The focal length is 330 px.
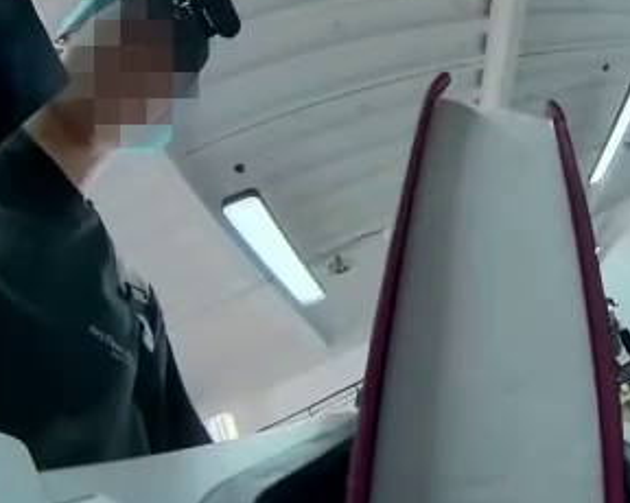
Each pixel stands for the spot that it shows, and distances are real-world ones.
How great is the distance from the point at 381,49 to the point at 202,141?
1057 mm

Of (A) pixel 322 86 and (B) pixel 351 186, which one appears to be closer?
(A) pixel 322 86

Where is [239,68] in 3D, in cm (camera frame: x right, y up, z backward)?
(-41.3, 85.6, -160.5)

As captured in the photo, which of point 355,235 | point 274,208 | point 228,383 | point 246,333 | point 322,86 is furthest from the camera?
point 228,383

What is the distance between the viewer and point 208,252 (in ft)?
8.096

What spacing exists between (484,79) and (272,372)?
3.823 m

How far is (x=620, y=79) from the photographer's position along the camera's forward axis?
6.485 feet

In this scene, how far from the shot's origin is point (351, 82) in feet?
5.822

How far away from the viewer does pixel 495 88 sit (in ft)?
5.773

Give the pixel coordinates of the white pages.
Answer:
(486,471)

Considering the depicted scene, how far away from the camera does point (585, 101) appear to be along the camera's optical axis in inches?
84.89

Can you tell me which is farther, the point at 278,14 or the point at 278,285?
the point at 278,285

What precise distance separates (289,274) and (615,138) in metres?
2.922

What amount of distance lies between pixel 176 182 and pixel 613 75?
11.385 feet

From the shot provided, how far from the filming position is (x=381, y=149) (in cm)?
218.2

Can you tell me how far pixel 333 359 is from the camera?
4164 millimetres

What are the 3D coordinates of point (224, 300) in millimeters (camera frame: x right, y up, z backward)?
(-751, -392, -2912)

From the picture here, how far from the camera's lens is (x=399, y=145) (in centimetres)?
218.3
